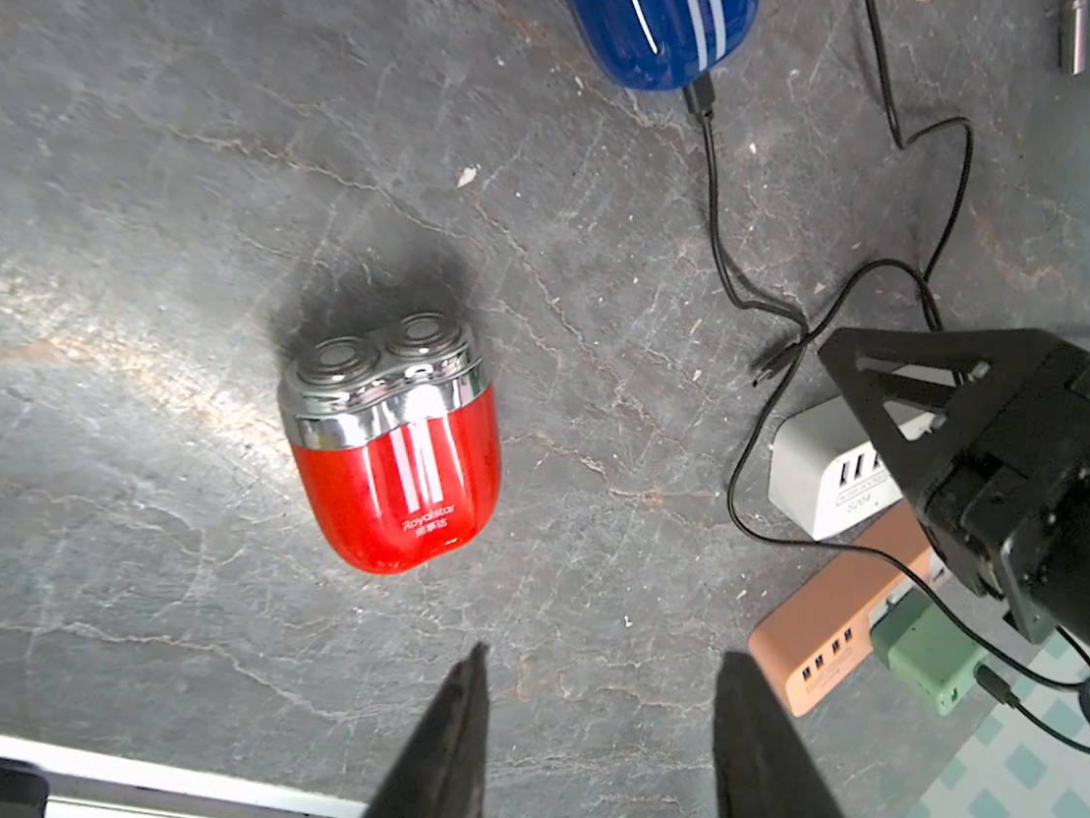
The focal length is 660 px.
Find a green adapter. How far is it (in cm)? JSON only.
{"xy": [929, 652], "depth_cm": 35.9}
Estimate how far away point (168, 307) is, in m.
0.166
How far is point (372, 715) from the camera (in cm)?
25.3
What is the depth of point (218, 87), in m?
0.154
